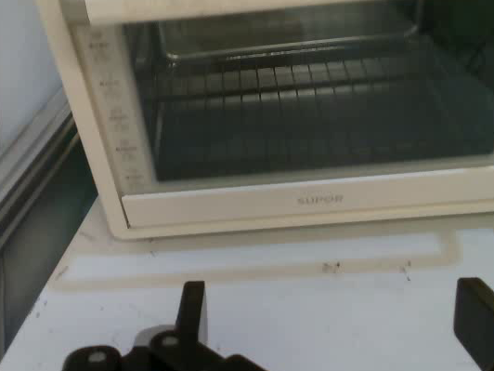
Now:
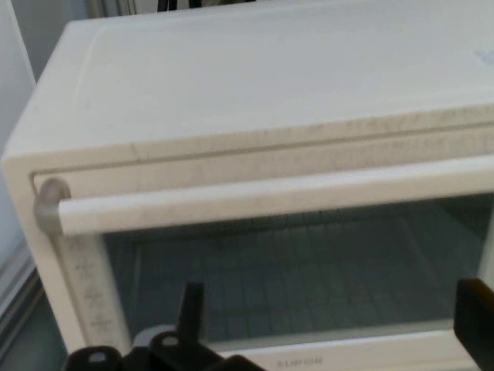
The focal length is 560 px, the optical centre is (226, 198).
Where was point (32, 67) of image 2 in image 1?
out of view
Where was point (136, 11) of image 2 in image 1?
out of view
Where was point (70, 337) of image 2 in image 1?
[95, 161]
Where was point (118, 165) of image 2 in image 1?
out of view
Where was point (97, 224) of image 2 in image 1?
[124, 11]
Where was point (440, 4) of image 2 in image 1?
out of view
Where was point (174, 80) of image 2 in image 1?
out of view
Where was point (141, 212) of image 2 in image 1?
out of view
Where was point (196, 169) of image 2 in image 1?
out of view
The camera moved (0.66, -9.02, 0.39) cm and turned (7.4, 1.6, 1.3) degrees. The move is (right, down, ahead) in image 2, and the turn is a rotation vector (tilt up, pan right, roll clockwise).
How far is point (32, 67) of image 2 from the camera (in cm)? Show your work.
Match in image 1: out of view, so can't triangulate
Depth ~ 98.8 cm
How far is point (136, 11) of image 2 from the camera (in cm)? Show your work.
Match in image 1: out of view, so can't triangulate
Depth ~ 124.8 cm
